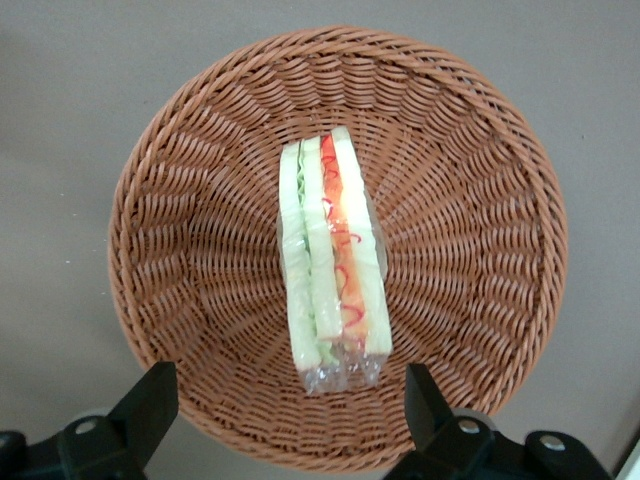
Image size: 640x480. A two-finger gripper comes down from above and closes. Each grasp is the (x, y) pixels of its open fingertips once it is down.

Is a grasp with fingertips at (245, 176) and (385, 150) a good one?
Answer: No

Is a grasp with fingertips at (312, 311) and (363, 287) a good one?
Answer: No

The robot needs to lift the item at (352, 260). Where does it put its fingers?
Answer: [[256, 290], [413, 256]]

